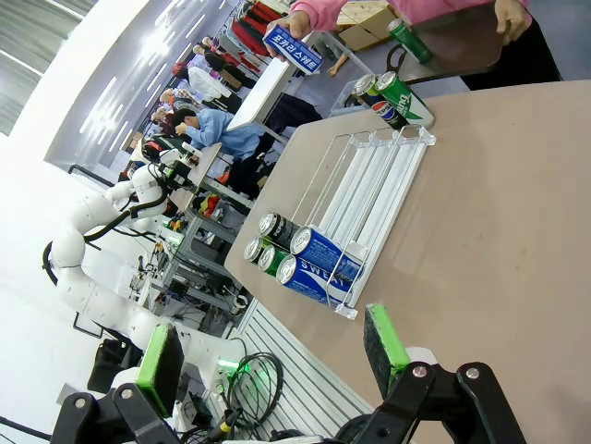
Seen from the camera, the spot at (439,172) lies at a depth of 22.0 inches.
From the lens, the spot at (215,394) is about 40.1 inches away.
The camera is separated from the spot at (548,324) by 11.9 inches.
